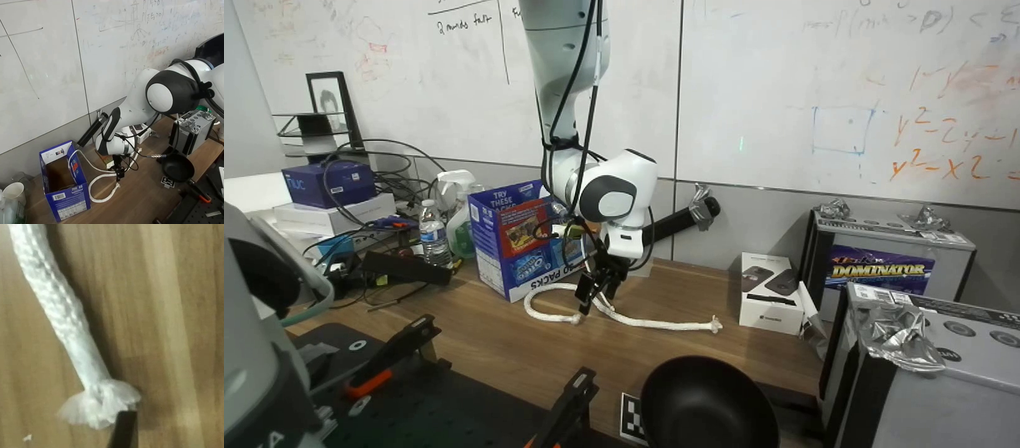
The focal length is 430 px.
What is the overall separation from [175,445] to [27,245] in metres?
0.099

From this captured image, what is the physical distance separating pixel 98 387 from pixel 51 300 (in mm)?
39

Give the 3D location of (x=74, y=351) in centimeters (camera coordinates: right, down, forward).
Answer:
(-1.4, 0.6, 17.3)

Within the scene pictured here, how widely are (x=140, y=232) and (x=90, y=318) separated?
40mm

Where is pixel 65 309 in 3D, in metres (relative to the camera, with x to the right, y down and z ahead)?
(-0.018, -0.010, 0.173)

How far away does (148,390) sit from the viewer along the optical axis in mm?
176

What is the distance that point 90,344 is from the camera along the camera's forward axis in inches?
6.83

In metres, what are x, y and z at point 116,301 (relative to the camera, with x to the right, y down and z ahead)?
(0.002, -0.014, 0.179)

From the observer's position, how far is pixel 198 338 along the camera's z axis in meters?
0.170

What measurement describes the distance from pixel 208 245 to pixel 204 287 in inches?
0.65

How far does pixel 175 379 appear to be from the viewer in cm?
17.3

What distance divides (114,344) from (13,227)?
6.1 cm

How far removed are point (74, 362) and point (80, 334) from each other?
0.011 m

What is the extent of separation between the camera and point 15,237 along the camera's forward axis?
179 mm

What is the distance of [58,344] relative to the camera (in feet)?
0.611

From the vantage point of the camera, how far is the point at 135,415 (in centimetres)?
15.0

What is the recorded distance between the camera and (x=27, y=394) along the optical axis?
0.625ft

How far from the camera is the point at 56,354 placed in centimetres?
18.7
